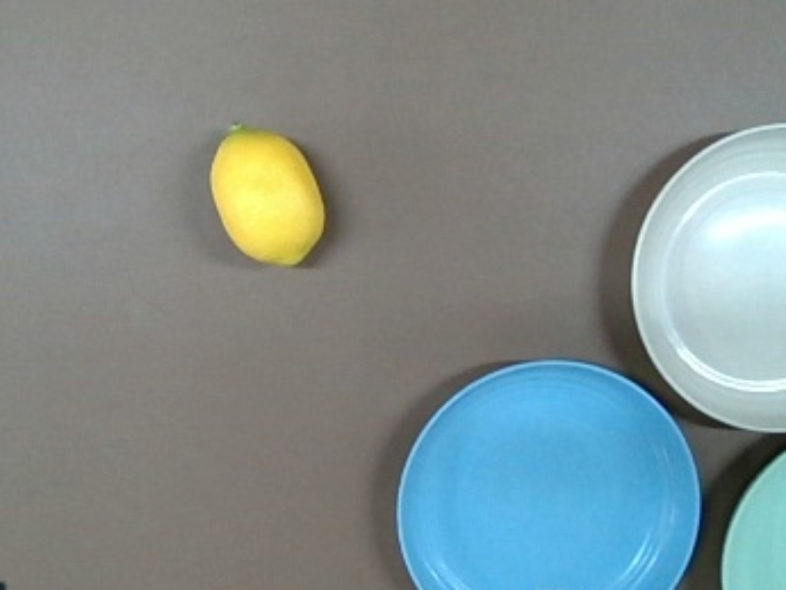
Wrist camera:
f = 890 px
Operator: which is bigger, the beige plate at x=780, y=276 or the yellow lemon, in real life?
(A) the beige plate (B) the yellow lemon
Robot: A
Operator: To bring the beige plate at x=780, y=276 to the empty blue plate at x=547, y=506, is the motion to the right or to the left in the image?
(A) right (B) left
Robot: B
Operator: in the photo, does the empty blue plate at x=547, y=506 have to go down or up to get to the yellow lemon?
(A) up (B) down
Robot: A
Operator: The spot occupied by the beige plate at x=780, y=276 is where the yellow lemon at x=269, y=197 needs to end up; what move in the camera's left/right, up/down and forward/back directions gets it there?
(A) 332 mm left / 45 mm down / 61 mm forward (B) 332 mm right / 45 mm down / 61 mm forward (C) 332 mm left / 45 mm up / 61 mm forward (D) 332 mm right / 45 mm up / 61 mm forward
Robot: B
